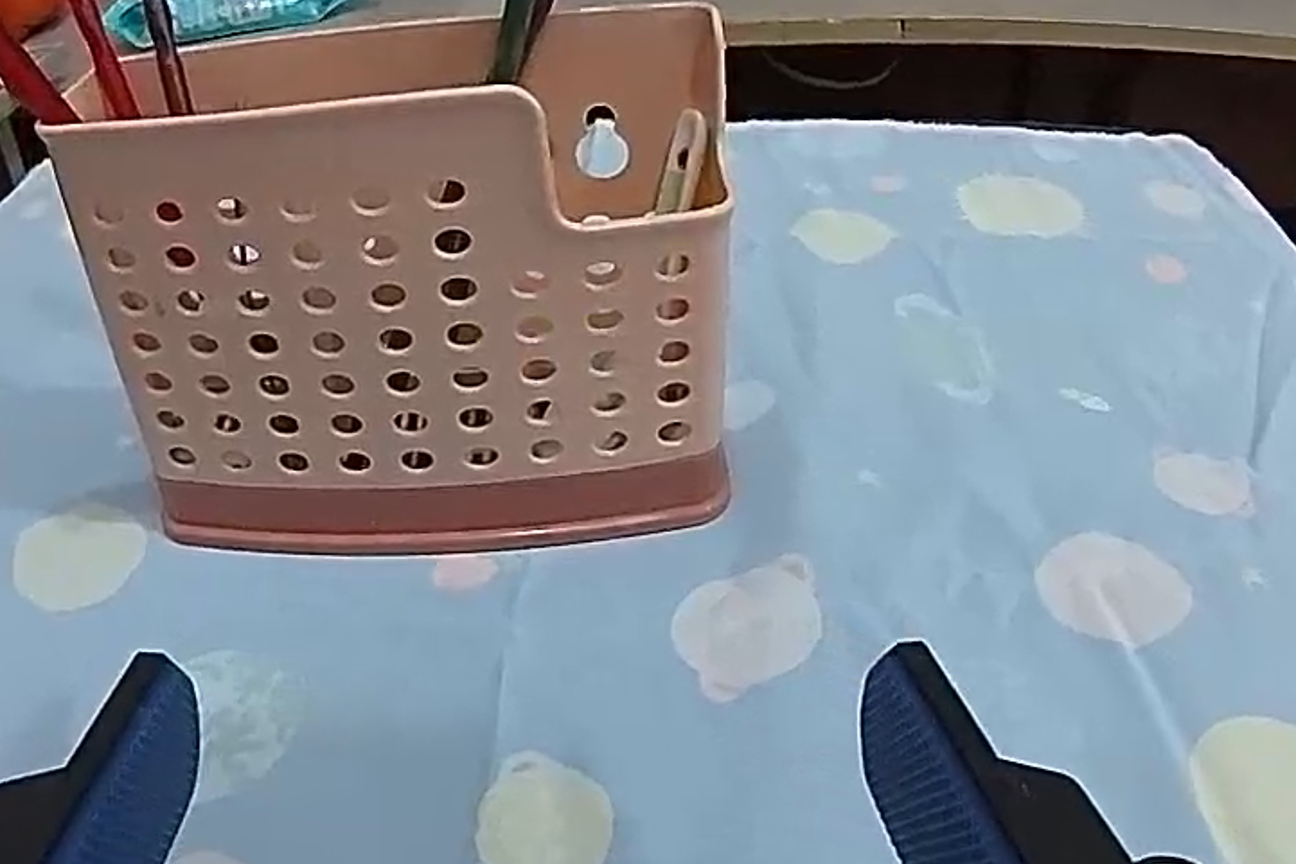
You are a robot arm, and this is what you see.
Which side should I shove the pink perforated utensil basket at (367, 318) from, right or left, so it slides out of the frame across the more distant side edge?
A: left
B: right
A
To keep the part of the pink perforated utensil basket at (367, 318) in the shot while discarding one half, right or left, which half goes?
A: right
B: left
A
